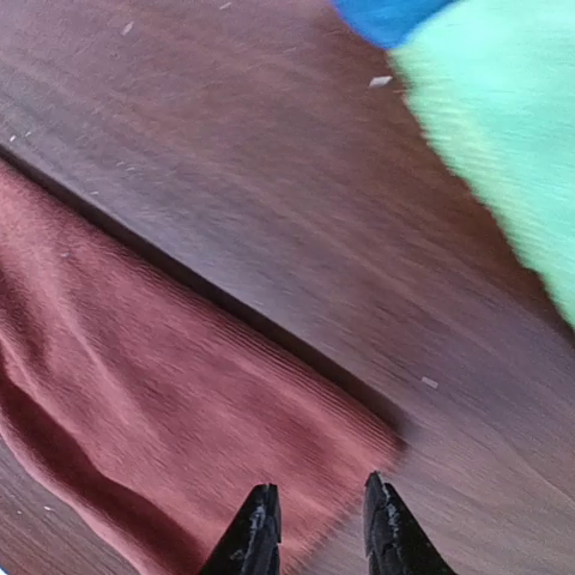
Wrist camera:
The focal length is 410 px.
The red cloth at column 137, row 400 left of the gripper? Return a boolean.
True
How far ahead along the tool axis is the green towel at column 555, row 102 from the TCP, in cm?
Around 2.2 cm
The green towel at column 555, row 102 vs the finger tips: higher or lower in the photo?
Higher
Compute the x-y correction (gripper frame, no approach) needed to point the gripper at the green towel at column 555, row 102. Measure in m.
Right by 0.052 m and up by 0.095 m
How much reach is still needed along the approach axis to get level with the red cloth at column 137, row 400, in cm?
Around 5.9 cm
